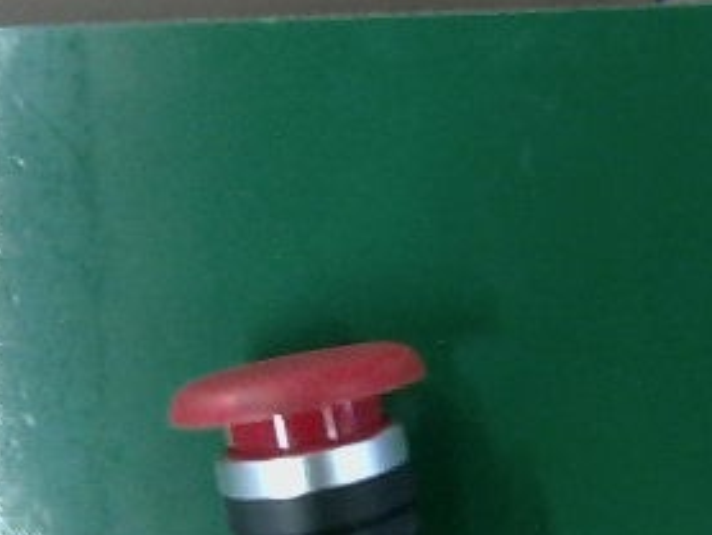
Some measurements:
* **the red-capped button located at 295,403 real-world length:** 3.8cm
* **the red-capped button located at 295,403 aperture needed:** 1.5cm
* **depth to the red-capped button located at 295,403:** 17.6cm
